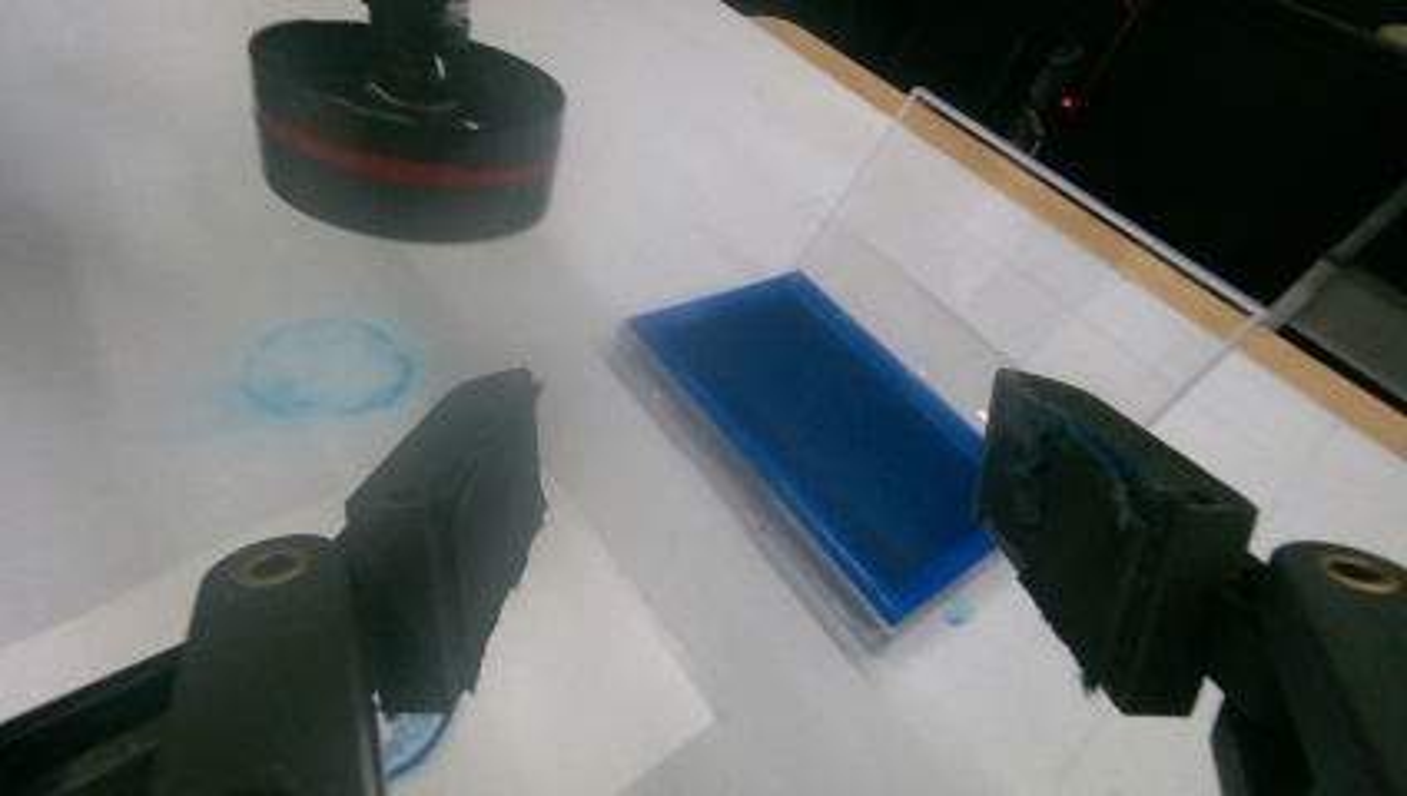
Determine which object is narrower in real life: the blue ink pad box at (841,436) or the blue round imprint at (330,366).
The blue round imprint
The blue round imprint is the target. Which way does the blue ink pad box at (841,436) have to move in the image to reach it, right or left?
Left
